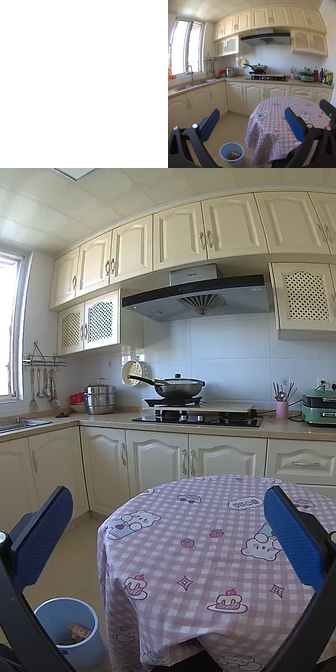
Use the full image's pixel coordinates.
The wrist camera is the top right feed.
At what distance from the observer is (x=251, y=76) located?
1743 mm

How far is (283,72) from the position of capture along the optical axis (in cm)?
165.5

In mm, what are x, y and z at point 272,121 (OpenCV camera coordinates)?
(121, 218, 421)

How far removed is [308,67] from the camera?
1409mm

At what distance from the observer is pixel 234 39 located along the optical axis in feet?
5.312

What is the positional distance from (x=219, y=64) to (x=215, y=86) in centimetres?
98.9

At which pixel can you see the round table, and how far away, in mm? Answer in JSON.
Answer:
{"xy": [278, 124], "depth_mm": 387}

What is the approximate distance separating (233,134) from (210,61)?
1753 millimetres

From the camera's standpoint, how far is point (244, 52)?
1849 mm

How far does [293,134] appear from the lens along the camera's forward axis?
0.965 ft

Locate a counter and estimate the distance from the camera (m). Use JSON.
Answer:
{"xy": [289, 81], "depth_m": 1.187}

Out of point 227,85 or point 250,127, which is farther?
point 227,85

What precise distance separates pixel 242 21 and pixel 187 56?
1423 millimetres

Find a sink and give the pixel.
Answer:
(194, 84)

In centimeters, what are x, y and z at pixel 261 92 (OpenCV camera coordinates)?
(16.6, 13.5, 132.7)

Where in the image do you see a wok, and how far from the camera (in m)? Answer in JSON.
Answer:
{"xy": [260, 68], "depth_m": 1.499}

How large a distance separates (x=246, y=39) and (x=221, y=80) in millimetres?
917

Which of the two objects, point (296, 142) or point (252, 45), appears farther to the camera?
point (252, 45)

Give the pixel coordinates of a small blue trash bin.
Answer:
[231, 153]

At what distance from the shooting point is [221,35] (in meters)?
1.596

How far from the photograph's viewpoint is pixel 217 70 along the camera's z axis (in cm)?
203.3

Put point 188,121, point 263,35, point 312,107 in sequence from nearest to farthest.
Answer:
point 312,107
point 188,121
point 263,35
